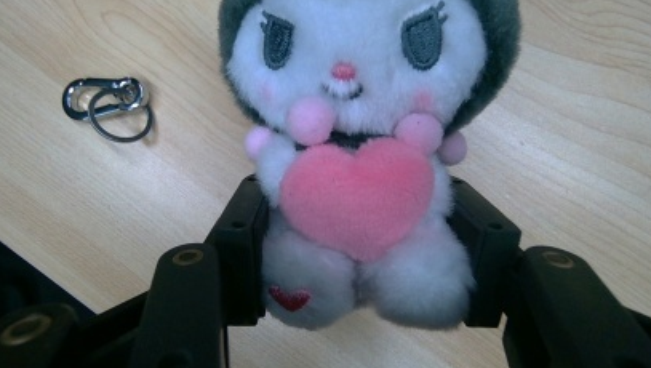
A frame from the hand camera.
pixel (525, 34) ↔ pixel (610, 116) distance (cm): 5.9
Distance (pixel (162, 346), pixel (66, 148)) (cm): 19.3
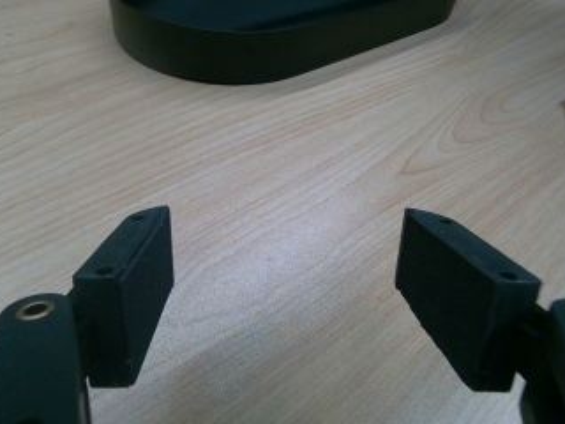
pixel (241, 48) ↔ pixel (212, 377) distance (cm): 16.4
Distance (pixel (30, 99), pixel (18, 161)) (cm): 4.8
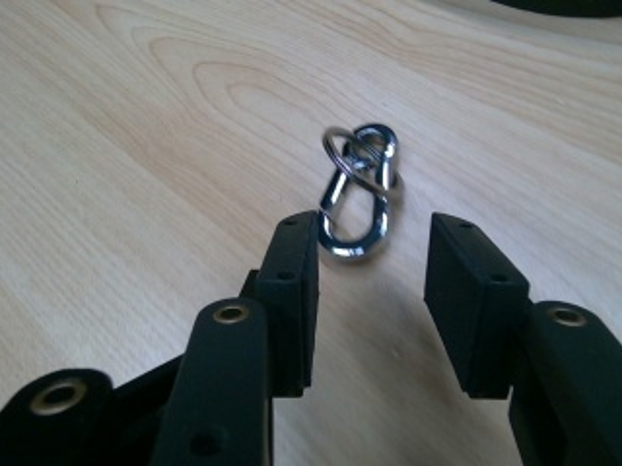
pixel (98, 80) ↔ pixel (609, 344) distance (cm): 20.1
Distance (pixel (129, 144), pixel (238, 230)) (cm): 6.2
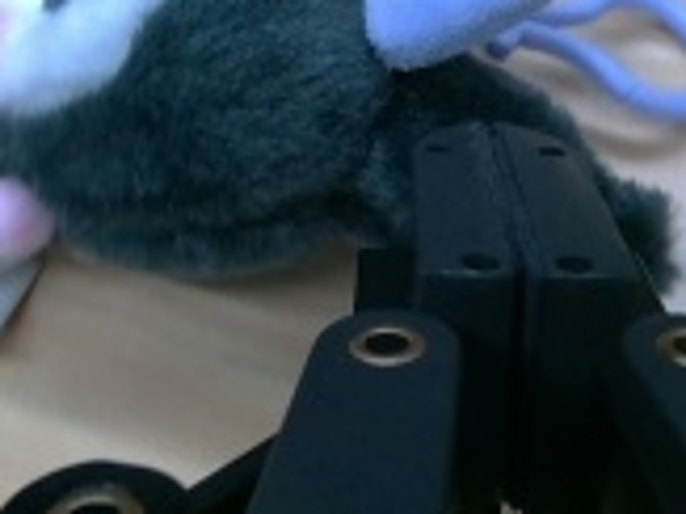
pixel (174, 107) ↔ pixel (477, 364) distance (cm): 5.2
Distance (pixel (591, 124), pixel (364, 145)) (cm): 5.7
